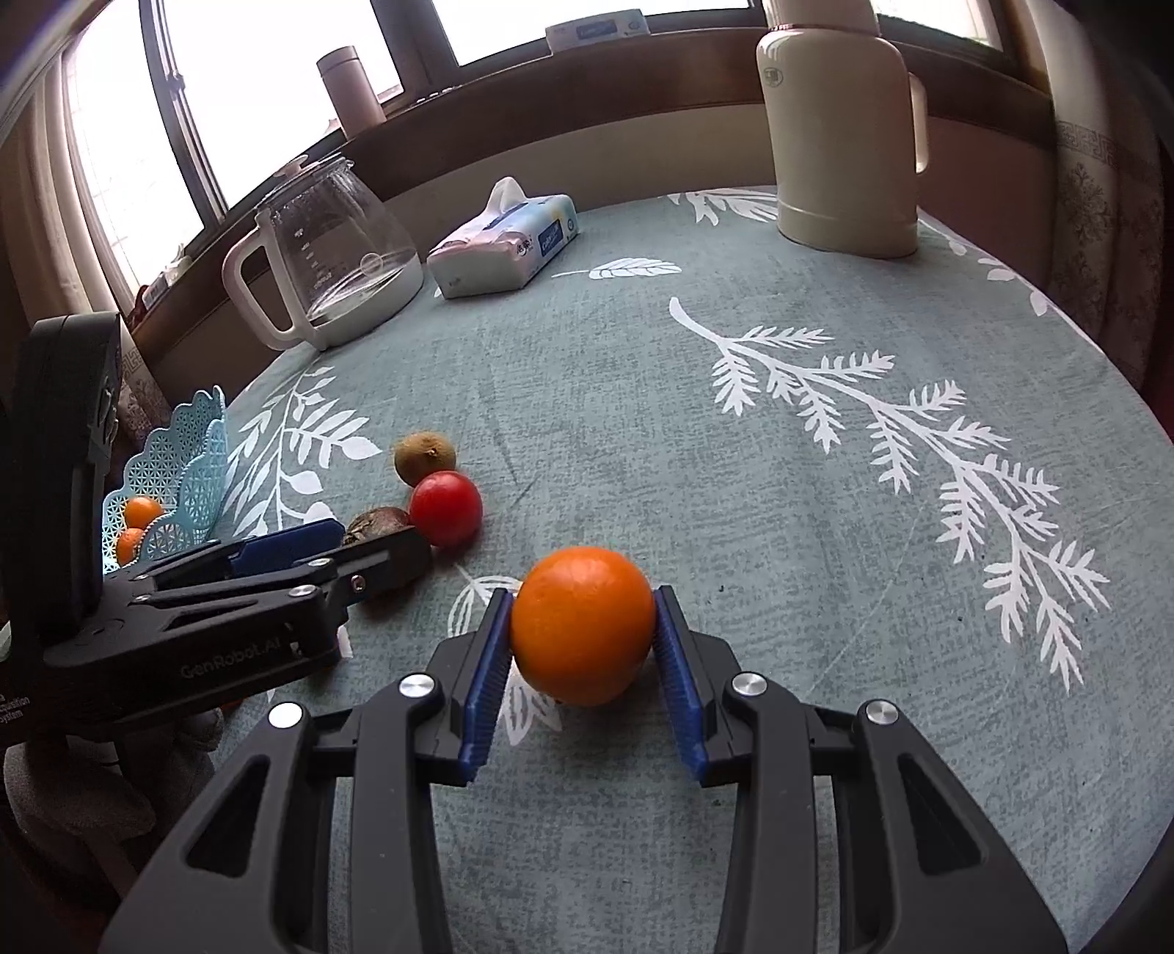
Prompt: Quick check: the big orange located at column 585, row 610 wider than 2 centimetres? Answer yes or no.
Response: yes

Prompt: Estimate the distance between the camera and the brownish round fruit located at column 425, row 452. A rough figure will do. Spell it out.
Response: nineteen centimetres

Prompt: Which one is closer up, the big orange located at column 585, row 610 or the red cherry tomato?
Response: the big orange

